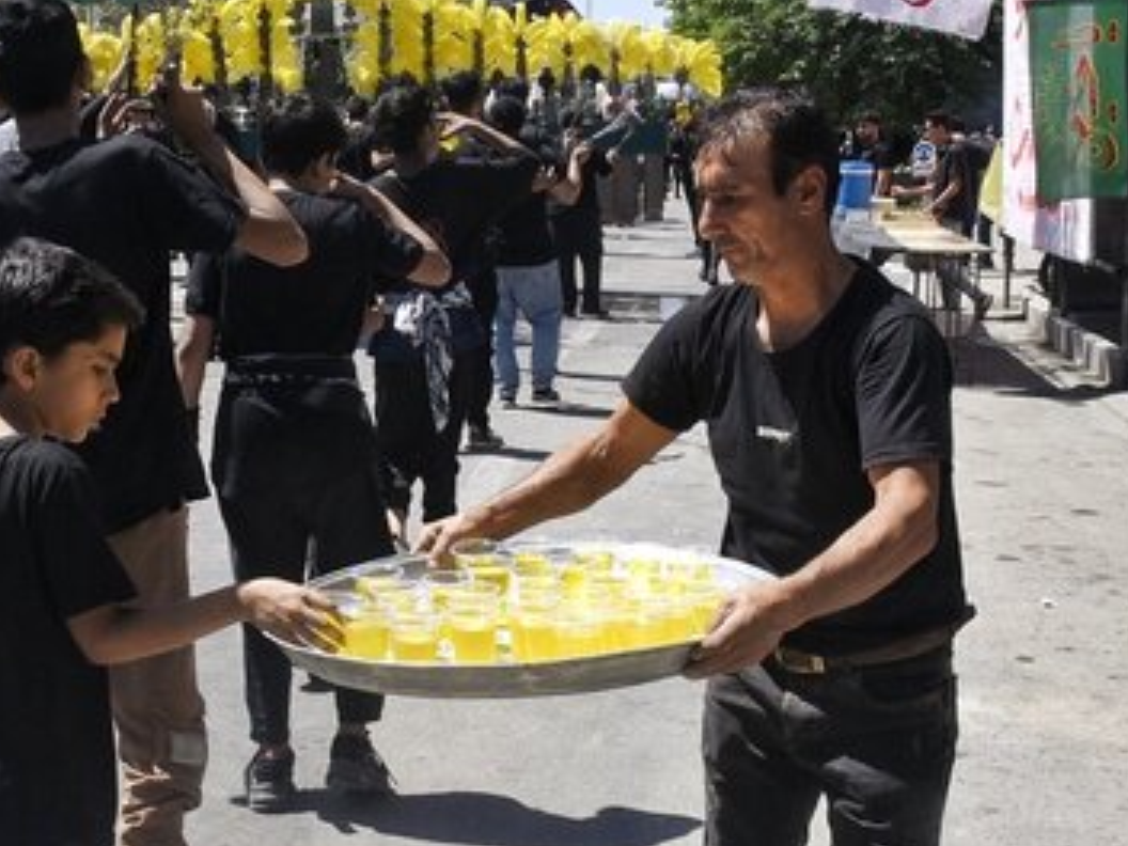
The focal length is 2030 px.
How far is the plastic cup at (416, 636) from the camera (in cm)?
288.3
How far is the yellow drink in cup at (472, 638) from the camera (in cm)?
289.5
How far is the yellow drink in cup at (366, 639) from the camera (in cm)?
288.3
